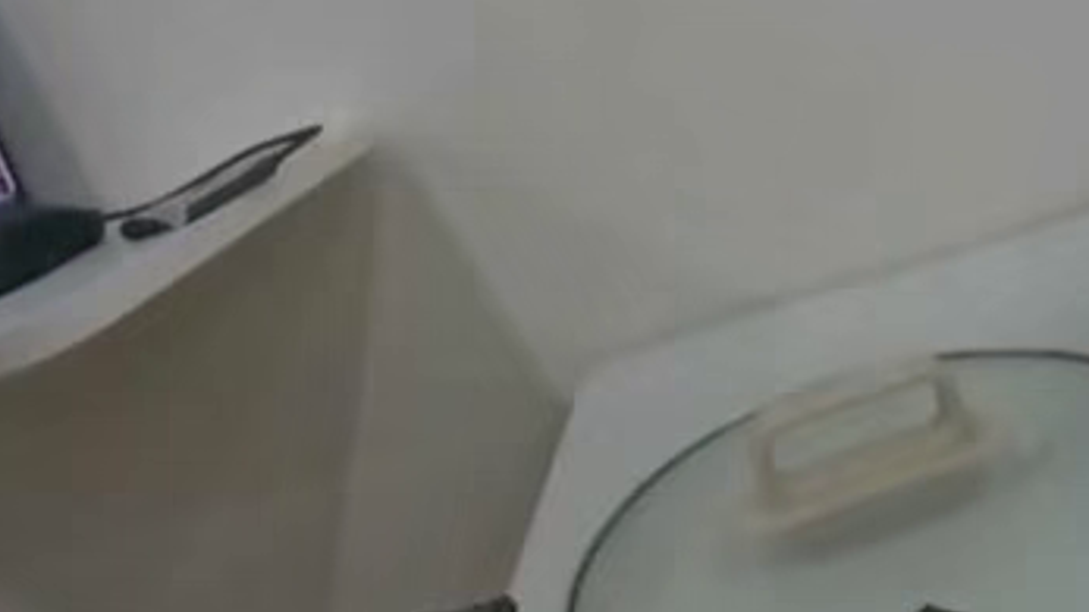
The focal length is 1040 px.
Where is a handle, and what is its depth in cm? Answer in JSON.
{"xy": [930, 450], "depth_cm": 41.2}
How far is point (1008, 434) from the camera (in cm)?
46.0
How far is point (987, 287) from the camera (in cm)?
61.2
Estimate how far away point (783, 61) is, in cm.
64.0
